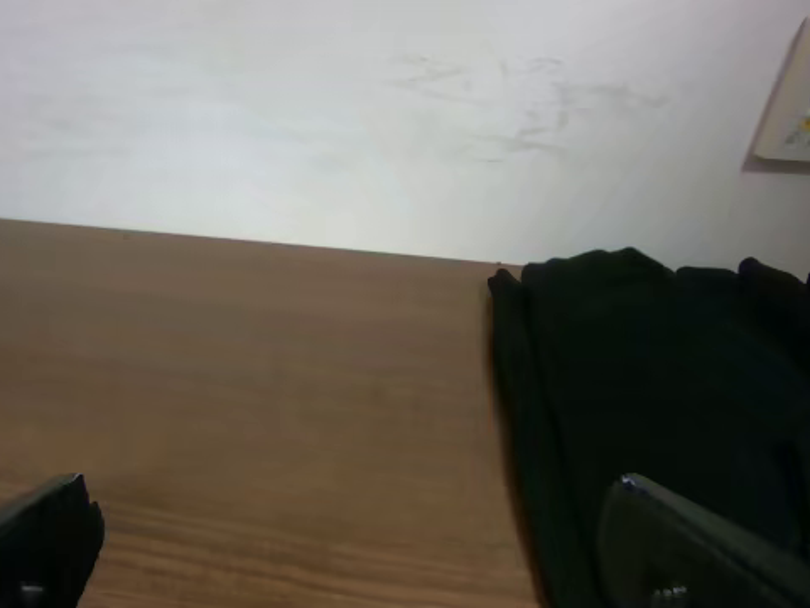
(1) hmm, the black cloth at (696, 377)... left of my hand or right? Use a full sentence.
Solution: Relative to the end effector, the black cloth falls on the right.
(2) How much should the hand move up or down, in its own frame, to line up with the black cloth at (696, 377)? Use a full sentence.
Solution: The gripper's vertical error to the black cloth at (696, 377), expressed in its own frame, is 15.2 cm down.
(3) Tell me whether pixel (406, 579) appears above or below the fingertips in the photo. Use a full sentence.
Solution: In the photo, pixel (406, 579) is below the fingertips.
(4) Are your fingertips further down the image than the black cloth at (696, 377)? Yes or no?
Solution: Yes.
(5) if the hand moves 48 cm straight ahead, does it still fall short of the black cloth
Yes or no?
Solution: no
